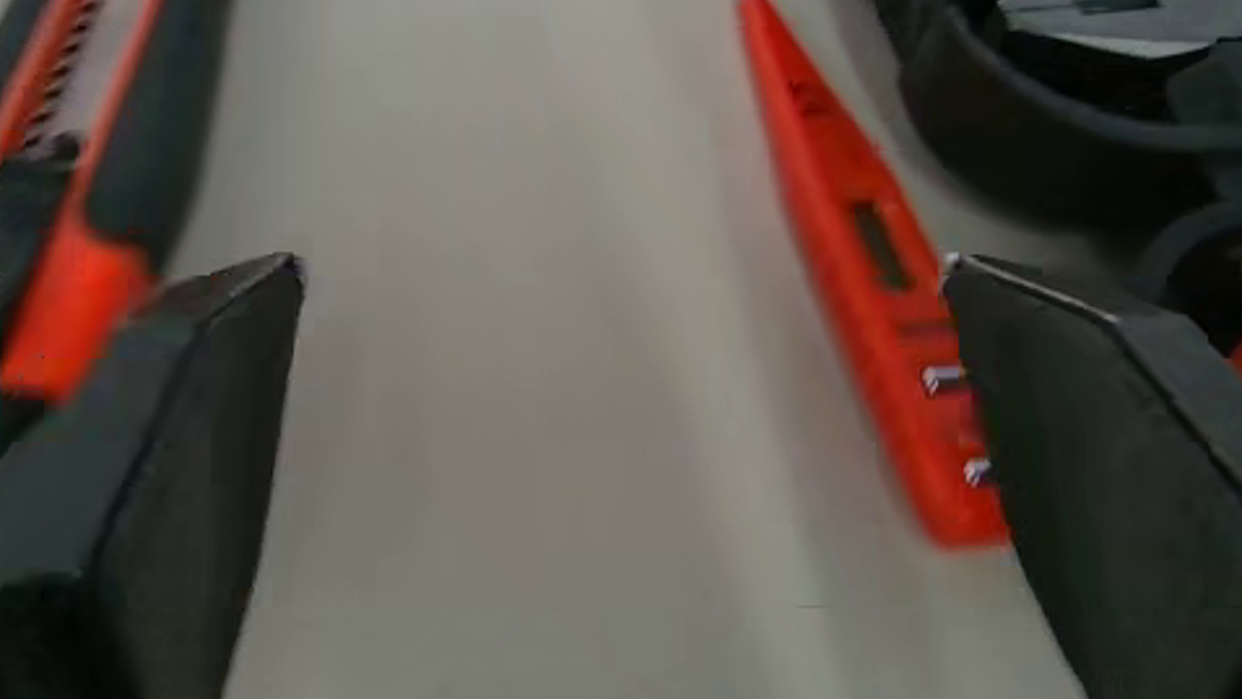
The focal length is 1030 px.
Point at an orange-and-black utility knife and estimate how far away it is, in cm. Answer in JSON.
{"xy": [27, 232], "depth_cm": 14.1}
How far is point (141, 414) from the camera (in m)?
0.067
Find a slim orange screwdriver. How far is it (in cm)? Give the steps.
Position in the image: (874, 271)
Opposite edges: (805, 257), (916, 218)
Apparent size = √((916 − 805)² + (257 − 218)²) = 118 px
Real size ≈ 1.9 cm
Depth = focal length × real size ÷ apparent size = 1030 × 1.9 ÷ 118 = 16.6 cm
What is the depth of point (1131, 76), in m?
0.173
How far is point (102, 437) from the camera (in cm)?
6.5
